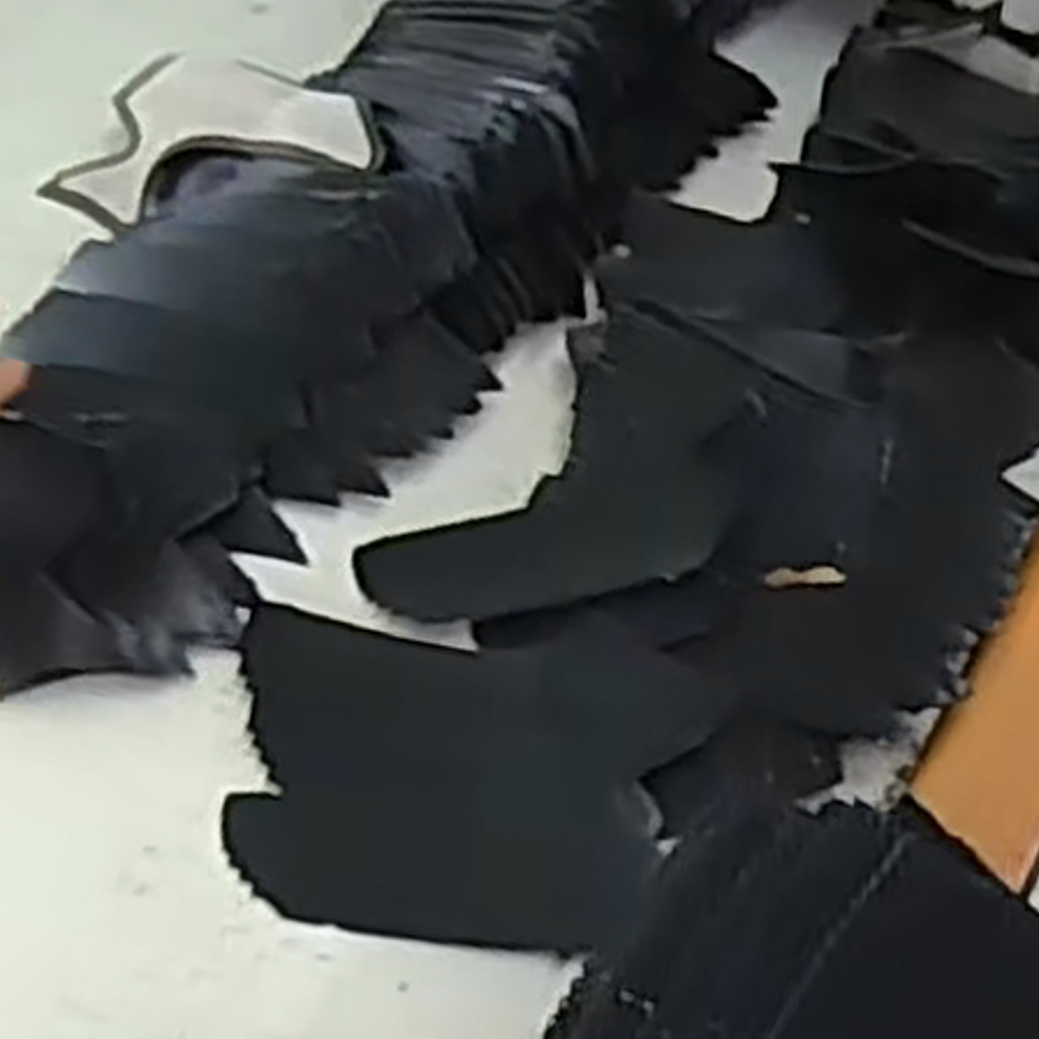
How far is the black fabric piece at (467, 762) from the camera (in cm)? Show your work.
Edge pixels: (239, 667), (710, 732)
Real span ≈ 10.9 cm
Span in pixels = √((710 - 239)² + (732 - 667)²) = 475 px
Focal length ≈ 1670 px
Depth = focal length · real span / span in pixels = 1670 · 10.9 / 475 = 38.3 cm
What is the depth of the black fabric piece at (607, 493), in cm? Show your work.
Edge pixels: (423, 627), (721, 341)
Real span ≈ 10.6 cm
Span in pixels = √((721 - 423)² + (627 - 341)²) = 413 px
Depth = focal length · real span / span in pixels = 1670 · 10.6 / 413 = 42.9 cm
